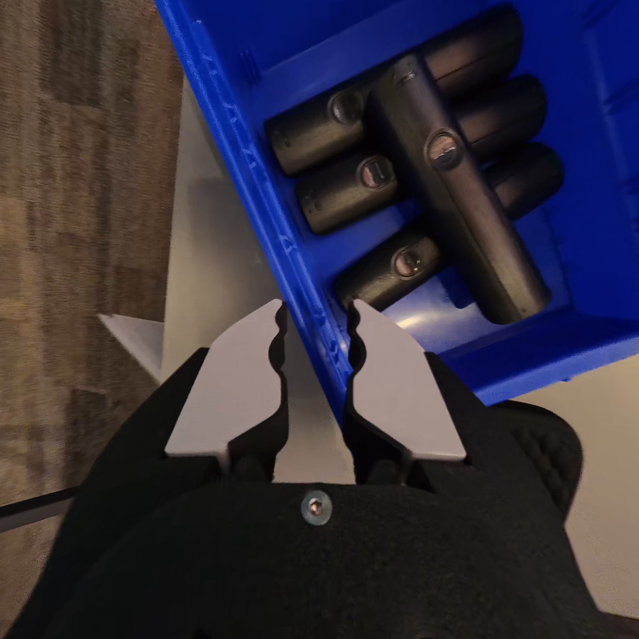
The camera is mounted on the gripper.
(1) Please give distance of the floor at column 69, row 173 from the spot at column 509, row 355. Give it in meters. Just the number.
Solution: 1.350
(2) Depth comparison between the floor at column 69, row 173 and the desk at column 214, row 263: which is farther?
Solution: floor
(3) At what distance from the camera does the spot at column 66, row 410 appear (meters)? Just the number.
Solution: 1.070
